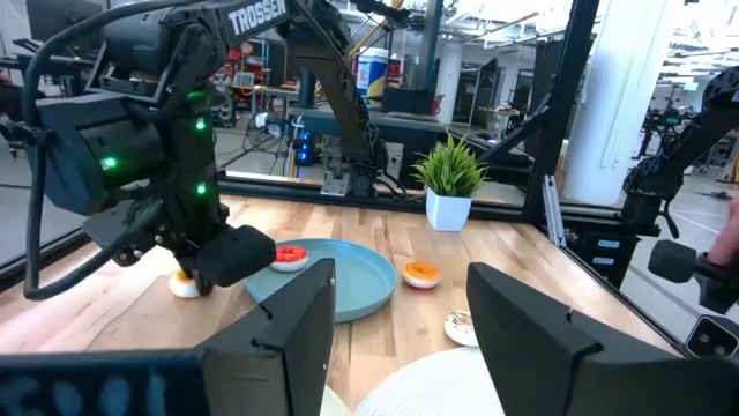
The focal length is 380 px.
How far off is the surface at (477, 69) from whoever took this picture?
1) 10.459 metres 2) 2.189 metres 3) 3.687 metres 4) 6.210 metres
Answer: 3
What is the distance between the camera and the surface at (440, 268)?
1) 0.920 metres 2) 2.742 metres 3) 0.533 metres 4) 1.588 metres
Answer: 3
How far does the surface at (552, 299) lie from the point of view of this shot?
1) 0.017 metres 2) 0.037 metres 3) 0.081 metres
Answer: 3
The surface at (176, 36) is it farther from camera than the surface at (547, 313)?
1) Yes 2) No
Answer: 1
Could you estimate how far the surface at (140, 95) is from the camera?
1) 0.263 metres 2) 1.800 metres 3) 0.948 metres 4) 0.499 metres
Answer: 1
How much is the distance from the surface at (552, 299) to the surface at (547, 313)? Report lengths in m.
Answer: 0.008 metres
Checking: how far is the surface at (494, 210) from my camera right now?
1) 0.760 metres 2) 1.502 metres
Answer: 1
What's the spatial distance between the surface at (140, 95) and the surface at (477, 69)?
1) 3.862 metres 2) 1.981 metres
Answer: 1
